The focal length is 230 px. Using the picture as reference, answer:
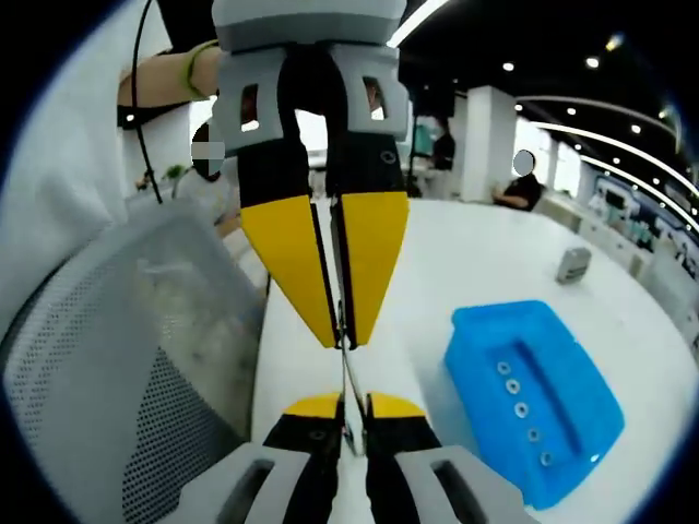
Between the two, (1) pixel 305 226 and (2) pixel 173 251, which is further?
(2) pixel 173 251

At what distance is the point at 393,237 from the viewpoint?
7.1 centimetres

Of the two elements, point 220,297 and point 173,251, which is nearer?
point 173,251

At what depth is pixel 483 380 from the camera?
128 millimetres

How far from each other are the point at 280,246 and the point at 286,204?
0.01m

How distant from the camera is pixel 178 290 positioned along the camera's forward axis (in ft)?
0.56

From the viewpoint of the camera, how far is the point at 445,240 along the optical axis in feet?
1.43

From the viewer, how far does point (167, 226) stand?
0.16 metres

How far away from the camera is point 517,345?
0.647ft

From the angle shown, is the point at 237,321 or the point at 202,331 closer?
the point at 202,331

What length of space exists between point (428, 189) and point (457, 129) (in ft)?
9.20

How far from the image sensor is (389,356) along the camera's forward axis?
201 millimetres

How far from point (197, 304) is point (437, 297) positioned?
0.27 metres

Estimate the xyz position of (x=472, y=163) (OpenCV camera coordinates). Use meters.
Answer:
(2.126, -2.073, 3.325)

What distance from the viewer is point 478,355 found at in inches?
5.33

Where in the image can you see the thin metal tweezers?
(347,372)

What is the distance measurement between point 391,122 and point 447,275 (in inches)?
11.28

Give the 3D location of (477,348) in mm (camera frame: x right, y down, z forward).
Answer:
(87, 48, 139)
